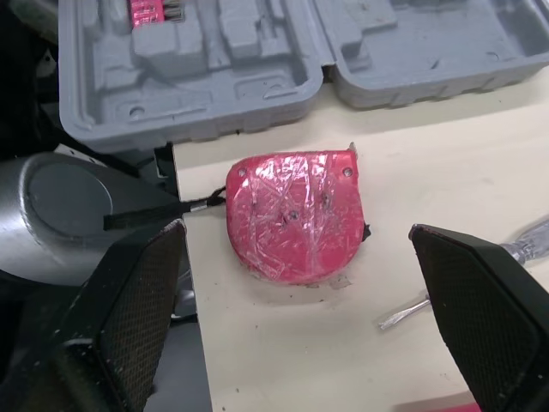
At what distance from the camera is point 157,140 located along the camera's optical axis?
155mm

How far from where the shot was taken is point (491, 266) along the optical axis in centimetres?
6.8

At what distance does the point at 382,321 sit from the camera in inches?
5.35

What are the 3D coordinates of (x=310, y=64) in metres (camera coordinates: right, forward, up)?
(0.016, 0.153, 0.066)

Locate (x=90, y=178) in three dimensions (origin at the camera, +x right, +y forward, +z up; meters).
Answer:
(-0.132, 0.237, 0.022)

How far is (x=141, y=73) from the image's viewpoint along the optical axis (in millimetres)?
161

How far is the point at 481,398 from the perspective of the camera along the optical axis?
0.069 m

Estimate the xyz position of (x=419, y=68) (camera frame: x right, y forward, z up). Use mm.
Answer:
(74, 170, 72)

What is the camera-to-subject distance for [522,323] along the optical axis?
0.058 metres

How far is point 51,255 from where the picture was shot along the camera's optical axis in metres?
0.203

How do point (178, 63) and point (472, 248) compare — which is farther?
point (178, 63)

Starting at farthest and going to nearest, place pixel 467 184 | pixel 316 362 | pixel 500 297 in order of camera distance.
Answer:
pixel 467 184 → pixel 316 362 → pixel 500 297

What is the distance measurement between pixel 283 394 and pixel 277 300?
3.4cm

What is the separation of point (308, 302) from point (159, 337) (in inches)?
2.93

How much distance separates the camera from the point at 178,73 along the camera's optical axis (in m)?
0.162

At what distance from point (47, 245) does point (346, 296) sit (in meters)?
0.179

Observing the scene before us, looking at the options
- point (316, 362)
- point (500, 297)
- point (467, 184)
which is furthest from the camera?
point (467, 184)

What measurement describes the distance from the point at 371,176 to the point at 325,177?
28 millimetres

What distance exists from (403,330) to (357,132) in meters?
0.092

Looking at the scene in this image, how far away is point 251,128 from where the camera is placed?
0.160 m

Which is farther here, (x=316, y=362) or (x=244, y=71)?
(x=244, y=71)

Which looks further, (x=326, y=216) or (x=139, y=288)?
(x=326, y=216)

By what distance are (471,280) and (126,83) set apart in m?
0.160
